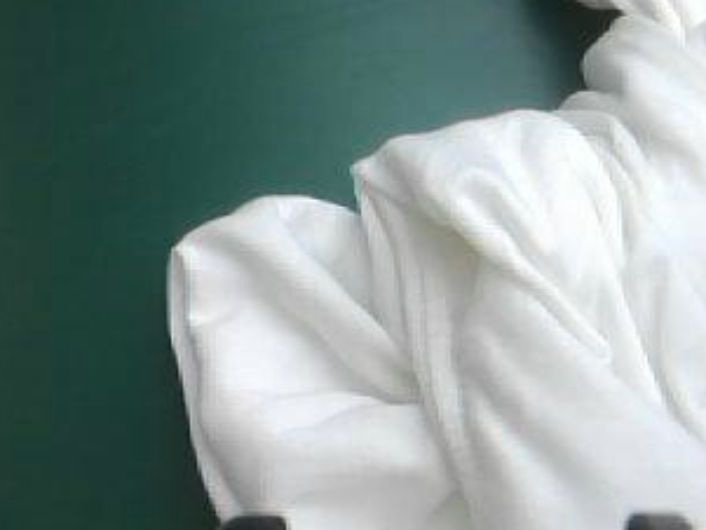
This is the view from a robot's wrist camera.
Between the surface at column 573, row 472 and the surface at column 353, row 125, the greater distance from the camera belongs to the surface at column 353, row 125.
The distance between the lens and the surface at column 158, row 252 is 32.2 centimeters.
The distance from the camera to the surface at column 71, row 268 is 32.2 centimeters.
